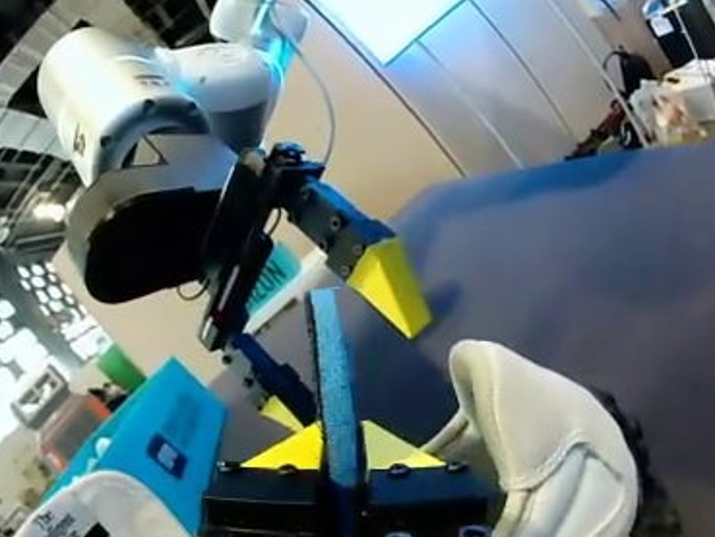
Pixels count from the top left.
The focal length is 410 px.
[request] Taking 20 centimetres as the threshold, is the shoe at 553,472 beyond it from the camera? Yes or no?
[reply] no
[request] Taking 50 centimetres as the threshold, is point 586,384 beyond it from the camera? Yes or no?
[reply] no
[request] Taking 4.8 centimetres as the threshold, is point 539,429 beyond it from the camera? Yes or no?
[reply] yes
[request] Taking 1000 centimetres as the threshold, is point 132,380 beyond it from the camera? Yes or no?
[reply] no
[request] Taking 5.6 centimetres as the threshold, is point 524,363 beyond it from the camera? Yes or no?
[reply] yes
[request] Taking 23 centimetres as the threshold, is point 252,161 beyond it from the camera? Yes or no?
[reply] no
